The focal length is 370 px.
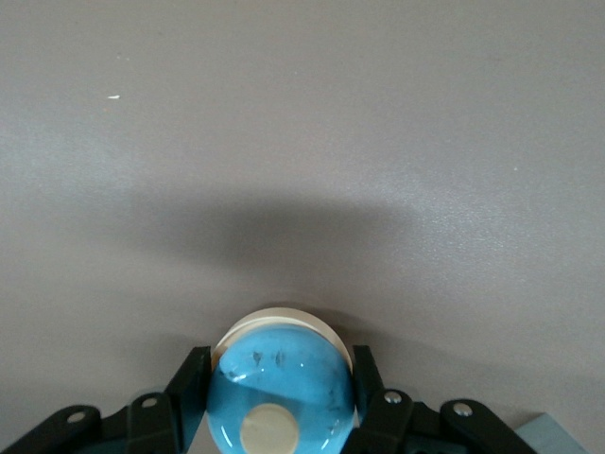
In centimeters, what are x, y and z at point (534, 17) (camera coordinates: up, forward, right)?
(9.5, 16.3, 10.3)

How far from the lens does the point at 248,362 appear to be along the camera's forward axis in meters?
0.130

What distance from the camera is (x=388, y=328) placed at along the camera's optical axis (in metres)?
0.173

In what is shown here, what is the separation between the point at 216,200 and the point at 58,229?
91 mm

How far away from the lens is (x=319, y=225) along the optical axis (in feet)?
0.580

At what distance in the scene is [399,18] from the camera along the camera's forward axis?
0.171m

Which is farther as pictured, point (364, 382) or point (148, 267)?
point (148, 267)

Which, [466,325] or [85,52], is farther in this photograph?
[85,52]

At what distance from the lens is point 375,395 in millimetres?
114

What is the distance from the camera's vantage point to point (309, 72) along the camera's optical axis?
17.7 centimetres

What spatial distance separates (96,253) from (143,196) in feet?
0.133

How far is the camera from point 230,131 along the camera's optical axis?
0.599 ft

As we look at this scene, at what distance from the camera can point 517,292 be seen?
16.5 cm

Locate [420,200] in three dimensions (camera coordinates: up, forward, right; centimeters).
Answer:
(1.3, 17.0, 5.4)

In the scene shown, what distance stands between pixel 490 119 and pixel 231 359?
0.152 meters

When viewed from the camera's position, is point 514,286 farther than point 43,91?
No

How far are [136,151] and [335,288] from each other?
12.4 centimetres

